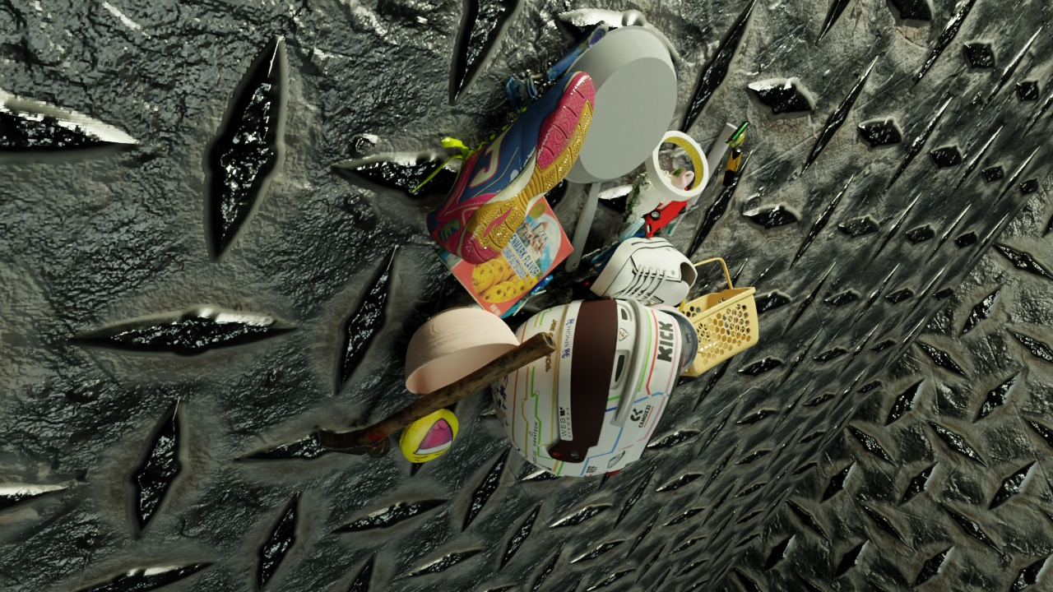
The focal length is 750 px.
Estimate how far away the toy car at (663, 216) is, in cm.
111.3
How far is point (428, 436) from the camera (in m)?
1.074
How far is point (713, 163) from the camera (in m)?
1.124
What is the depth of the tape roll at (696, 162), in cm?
101.3
